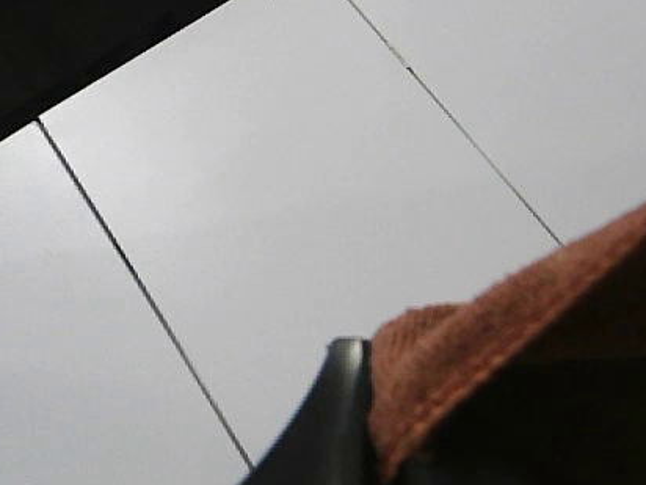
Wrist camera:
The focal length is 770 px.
The image puts point x=163, y=8 at a depth of 218.3 cm.
Looking through the camera, point x=635, y=143 is about 77.9 cm away.
Measured point to point, point x=635, y=143 and point x=562, y=11 are 17.6 cm apart.
Looking through the camera, point x=400, y=170 is about 78.7 cm away.
The camera is separated from point x=326, y=192 by 78.5 cm.
The range from the camera to point x=195, y=366 is 73.4 cm.
Relative to the camera, point x=562, y=11 sits at a depth of 83.9 cm.
